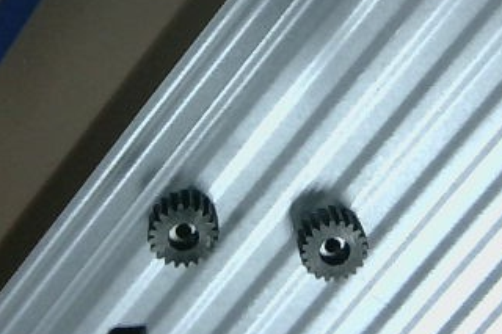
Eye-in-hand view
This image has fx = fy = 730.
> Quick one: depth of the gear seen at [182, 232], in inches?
8.9 in
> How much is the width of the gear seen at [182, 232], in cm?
2.1 cm
